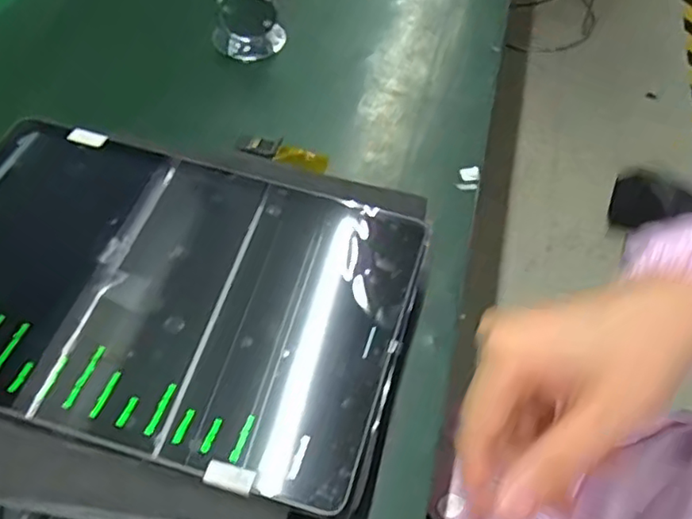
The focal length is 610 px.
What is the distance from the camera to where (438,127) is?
1.469 ft

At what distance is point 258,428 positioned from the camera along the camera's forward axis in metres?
0.270

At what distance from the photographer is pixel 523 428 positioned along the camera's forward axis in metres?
0.274

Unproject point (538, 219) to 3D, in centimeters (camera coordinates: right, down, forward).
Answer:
(46.8, -9.7, 146.5)

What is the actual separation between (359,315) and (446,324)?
0.066 meters

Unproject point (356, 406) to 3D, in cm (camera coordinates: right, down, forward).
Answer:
(0.5, 6.7, 27.4)

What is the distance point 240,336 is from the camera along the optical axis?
0.968ft

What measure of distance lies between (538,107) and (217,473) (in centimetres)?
156.8

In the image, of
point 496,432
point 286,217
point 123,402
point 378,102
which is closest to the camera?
point 496,432

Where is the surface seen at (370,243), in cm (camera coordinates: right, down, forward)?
(1.3, -0.9, 33.1)

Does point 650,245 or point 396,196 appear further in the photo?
point 396,196

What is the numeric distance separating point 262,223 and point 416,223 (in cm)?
8.6

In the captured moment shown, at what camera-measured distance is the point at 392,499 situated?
287 millimetres

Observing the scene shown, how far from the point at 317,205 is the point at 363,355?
9.6 cm

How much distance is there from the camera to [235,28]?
1.521 ft

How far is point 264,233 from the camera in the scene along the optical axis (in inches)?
13.04

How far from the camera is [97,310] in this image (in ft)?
0.981

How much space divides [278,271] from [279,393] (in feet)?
0.223

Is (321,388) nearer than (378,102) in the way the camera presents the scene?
Yes

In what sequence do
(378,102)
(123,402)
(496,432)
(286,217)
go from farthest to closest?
1. (378,102)
2. (286,217)
3. (123,402)
4. (496,432)

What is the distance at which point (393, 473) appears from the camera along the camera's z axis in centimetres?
29.2

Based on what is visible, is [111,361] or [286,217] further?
[286,217]
